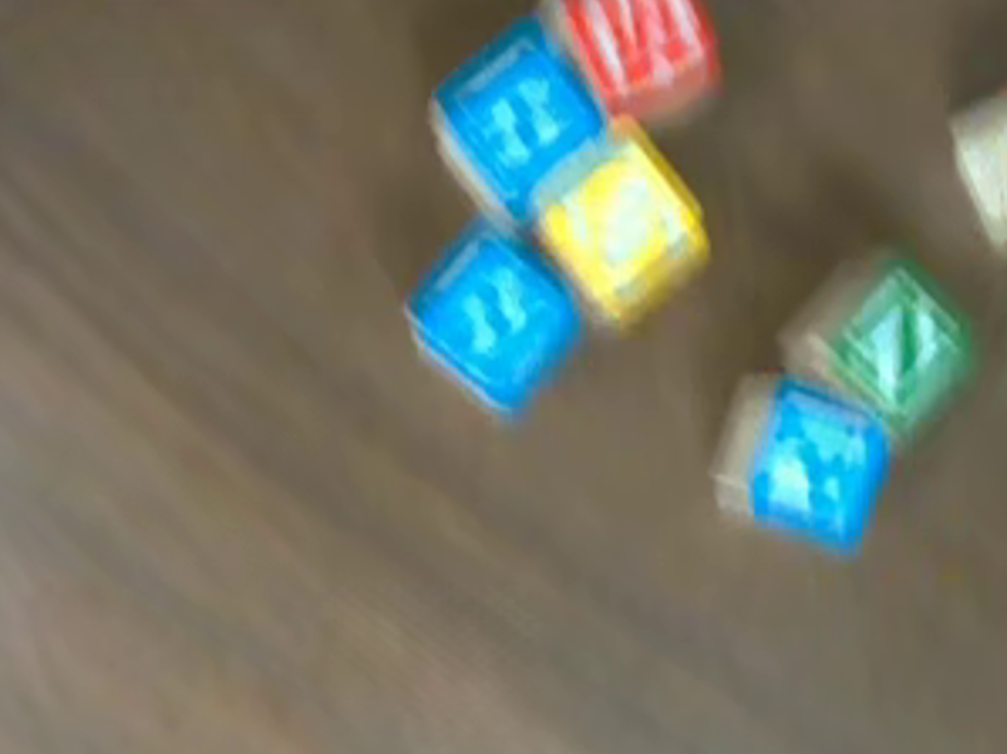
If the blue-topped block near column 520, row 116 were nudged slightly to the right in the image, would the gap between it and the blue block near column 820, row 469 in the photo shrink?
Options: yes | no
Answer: yes
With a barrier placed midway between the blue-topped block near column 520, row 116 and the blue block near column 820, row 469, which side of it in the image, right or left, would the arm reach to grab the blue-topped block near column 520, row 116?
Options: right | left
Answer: left
